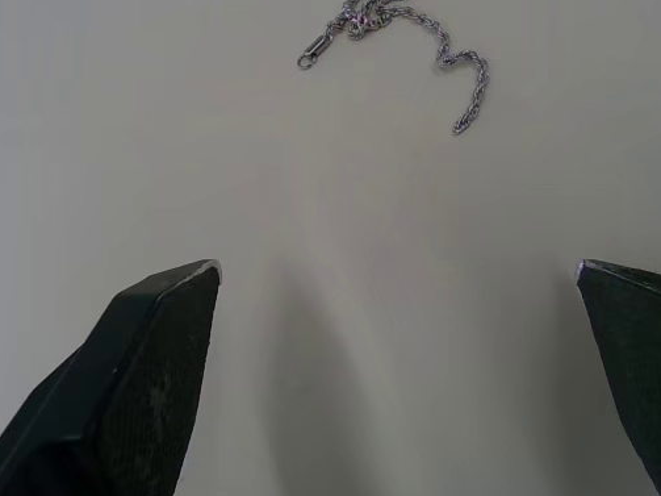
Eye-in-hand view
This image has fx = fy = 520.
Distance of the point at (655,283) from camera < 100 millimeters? Yes
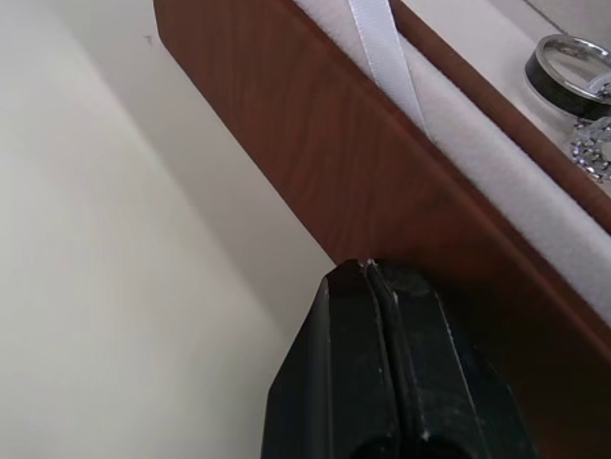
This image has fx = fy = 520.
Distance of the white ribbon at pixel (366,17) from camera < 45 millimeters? No
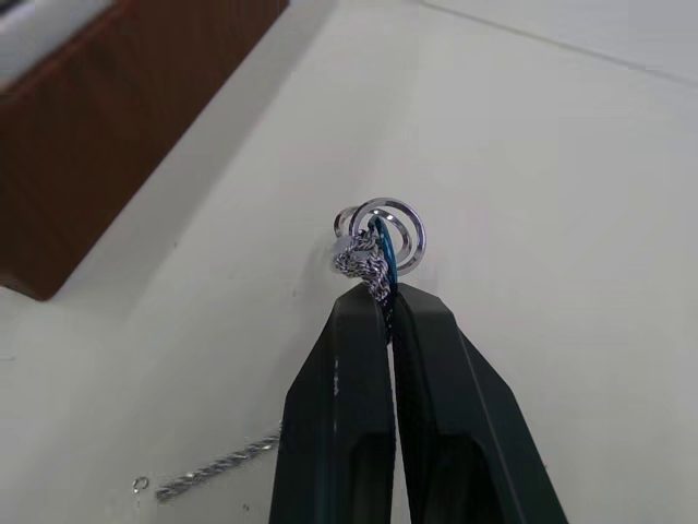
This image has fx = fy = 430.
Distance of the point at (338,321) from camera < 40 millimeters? No
